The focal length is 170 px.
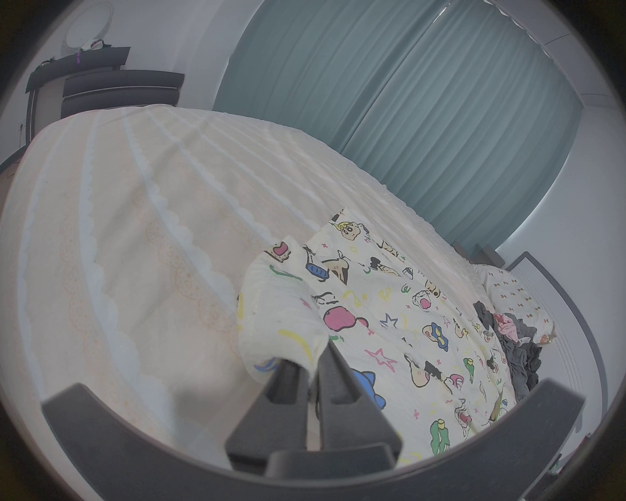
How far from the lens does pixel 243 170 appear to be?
25.3 cm

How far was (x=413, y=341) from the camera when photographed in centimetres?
15.6

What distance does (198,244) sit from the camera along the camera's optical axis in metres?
0.129

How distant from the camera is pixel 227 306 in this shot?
10.6 centimetres

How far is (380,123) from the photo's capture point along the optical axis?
1.067m

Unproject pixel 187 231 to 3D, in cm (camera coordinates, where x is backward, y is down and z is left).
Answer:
(-13.0, -1.7, 11.1)

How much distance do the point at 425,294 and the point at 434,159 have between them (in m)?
1.357

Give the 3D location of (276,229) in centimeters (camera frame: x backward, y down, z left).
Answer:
(-19.5, -2.5, 4.2)

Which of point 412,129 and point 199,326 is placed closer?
point 199,326

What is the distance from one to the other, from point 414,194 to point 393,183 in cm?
20.7

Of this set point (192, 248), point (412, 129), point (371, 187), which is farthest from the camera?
point (412, 129)

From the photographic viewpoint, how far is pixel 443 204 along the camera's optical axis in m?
1.163

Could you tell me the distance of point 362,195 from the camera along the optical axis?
1.660 feet

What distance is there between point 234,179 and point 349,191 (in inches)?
12.91

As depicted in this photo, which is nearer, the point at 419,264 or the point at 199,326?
the point at 199,326

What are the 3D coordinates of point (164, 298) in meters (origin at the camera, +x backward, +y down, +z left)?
(-0.086, 0.031, 0.096)

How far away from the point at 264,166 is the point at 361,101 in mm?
1326

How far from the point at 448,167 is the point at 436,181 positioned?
0.518 ft

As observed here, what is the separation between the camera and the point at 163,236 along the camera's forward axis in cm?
11.3

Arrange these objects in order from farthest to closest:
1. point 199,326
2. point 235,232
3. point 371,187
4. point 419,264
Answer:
point 371,187 → point 419,264 → point 235,232 → point 199,326

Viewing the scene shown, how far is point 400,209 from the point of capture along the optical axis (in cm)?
69.0

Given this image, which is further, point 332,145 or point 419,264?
point 332,145

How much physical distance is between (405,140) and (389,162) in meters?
0.222
